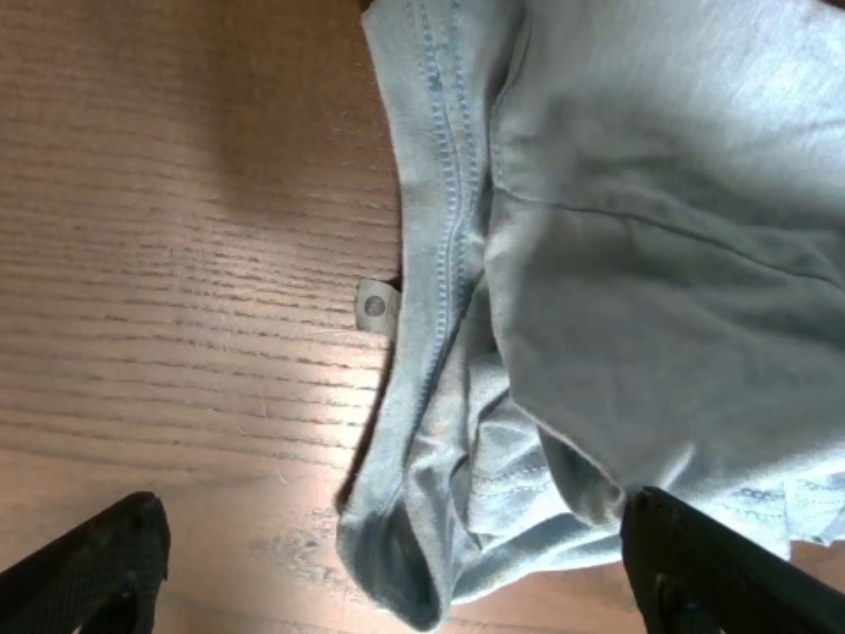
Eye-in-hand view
### Tell me if the garment at (676, 159) is further right than the fingers.
yes

### To point the jaws dead-on at the small pale tag at (379, 298), how much should they move horizontally and vertically in the gripper's own frame? A rough figure will do. Say it as you would aloud.
left: five millimetres, up: two millimetres

### For the hand to aim right at the garment at (676, 159), up or down according to its camera?
up

### Project the fingertip-to-garment at (676, 159) vector onto the approach axis: how long is it? A rough figure will do. Say it as you would aloud.
ninety millimetres

### how far forward along the approach axis is the small pale tag at (379, 298) relative to the finger tips
A rough figure will do. Say it as you would aloud.
eighty-five millimetres

